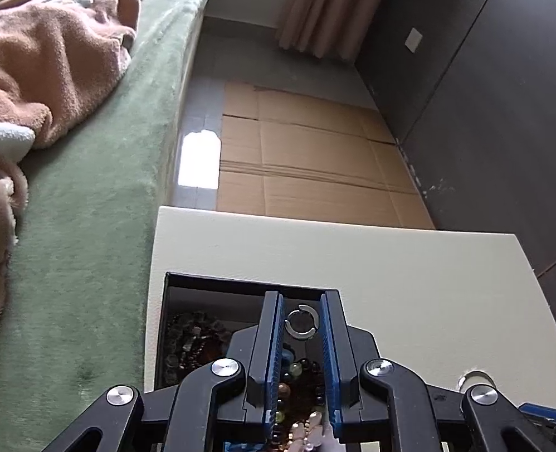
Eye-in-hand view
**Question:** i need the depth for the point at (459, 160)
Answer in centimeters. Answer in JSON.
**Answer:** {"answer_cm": 93.6}

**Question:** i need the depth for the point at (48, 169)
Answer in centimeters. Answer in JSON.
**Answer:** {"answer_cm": 26.4}

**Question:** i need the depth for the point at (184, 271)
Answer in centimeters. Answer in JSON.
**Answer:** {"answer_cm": 25.0}

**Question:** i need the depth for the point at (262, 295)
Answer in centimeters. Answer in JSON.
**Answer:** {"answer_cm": 19.9}

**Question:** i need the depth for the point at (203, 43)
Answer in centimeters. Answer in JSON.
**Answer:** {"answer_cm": 140.0}

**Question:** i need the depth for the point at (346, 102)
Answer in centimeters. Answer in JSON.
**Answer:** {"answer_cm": 138.4}

